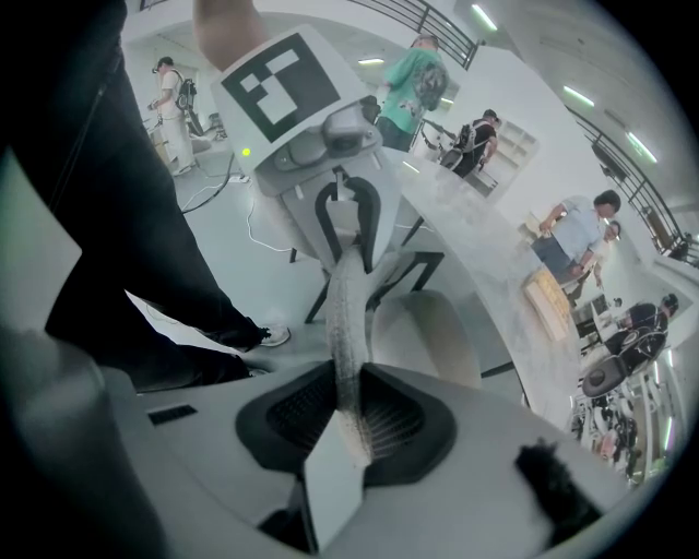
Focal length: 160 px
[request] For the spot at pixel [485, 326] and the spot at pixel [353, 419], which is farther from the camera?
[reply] the spot at pixel [485, 326]
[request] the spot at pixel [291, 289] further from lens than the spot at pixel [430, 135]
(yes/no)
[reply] no
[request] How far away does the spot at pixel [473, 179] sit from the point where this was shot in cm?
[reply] 248.5 centimeters
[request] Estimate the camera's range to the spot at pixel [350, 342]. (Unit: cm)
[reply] 10.9 centimeters
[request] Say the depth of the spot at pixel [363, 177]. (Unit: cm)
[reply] 12.5 centimeters
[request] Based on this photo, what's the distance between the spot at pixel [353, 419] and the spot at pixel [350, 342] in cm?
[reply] 5.5 centimeters
